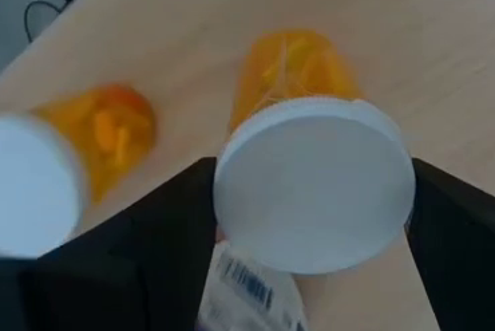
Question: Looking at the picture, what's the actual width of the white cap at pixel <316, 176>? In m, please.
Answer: About 0.042 m across.

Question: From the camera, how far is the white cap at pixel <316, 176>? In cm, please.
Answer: The depth is 9.0 cm.

